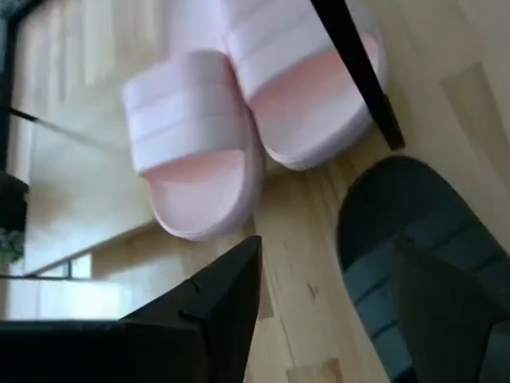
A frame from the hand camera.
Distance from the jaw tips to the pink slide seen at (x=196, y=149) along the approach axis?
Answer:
The pink slide seen at (x=196, y=149) is 13.1 centimeters ahead.
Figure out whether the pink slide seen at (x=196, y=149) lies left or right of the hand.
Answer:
Left, no doubt.
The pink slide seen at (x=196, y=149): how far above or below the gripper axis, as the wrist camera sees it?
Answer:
Moving 0.5 centimeters up aligns it.
